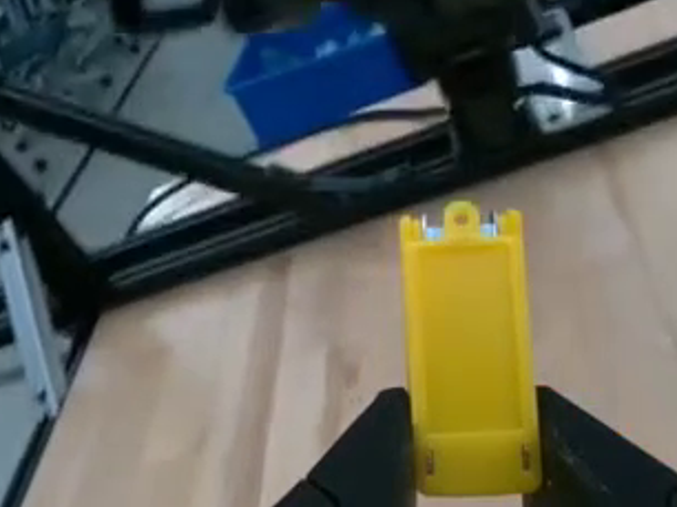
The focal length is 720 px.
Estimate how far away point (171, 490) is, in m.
0.424
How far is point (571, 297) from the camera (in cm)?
41.2
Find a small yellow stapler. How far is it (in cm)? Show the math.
Location: (467, 344)
Endpoints: (458, 201), (479, 495)
Span in the image = √((479 - 458)² + (495 - 201)²) = 295 px
True span ≈ 3.9 cm
Depth = focal length · true span / span in the image = 720 · 3.9 / 295 = 9.5 cm
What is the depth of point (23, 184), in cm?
53.2
